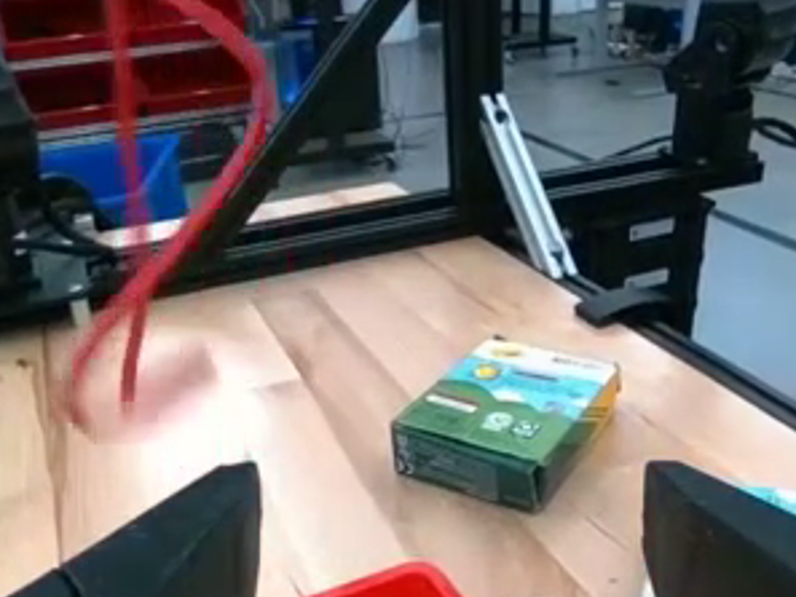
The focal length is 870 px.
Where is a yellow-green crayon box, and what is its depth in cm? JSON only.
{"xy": [494, 429], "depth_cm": 38.0}
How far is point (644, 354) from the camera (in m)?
0.493
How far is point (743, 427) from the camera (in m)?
0.419
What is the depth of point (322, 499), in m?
0.390
